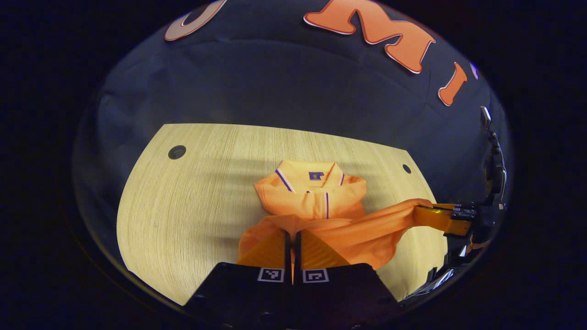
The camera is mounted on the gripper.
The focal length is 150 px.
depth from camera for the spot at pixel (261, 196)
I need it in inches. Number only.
11.9
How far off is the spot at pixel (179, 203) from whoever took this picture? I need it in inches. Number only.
9.7
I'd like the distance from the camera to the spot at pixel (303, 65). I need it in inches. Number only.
11.0
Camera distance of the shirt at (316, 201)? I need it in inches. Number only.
12.6
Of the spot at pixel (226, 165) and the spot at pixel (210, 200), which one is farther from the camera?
spot at pixel (226, 165)
